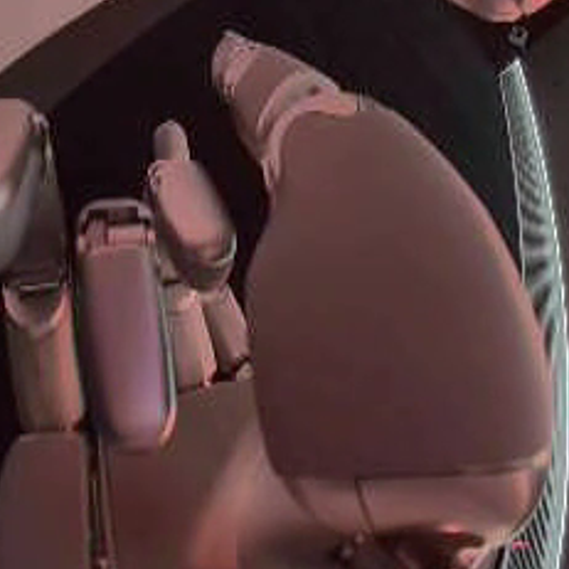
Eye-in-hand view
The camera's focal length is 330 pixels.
**depth from camera for the point at column 464, row 50
Tell me briefly.**
Roughly 1.80 m.

**Estimate the camera's range to the point at column 18, row 25. Answer in a sentence.**
It's about 0.12 m away.

**The point at column 484, row 129 from the point at column 464, row 50, distance? Tell me briefly.**
Close to 0.52 m.

